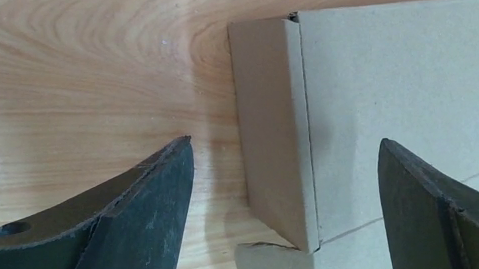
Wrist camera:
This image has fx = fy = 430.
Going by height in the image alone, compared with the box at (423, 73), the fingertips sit lower.
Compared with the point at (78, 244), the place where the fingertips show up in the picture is higher.
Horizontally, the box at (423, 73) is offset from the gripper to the right.
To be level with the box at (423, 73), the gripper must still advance 5 cm.
